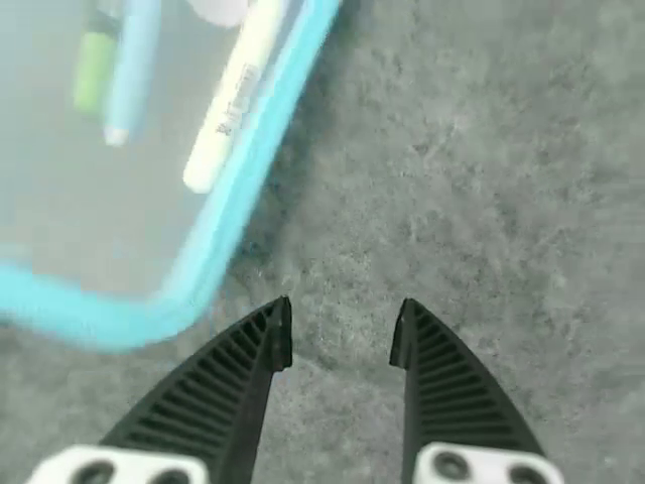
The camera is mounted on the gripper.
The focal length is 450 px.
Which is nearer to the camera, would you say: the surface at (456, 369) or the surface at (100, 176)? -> surface at (456, 369)
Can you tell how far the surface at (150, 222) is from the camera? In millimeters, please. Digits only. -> 188
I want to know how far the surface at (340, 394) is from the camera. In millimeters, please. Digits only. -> 203
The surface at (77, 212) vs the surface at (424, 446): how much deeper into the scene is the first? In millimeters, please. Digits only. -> 104
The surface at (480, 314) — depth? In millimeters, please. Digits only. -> 208
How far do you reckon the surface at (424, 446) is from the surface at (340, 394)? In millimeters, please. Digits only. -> 127
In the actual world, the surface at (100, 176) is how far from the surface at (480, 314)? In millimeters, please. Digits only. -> 173
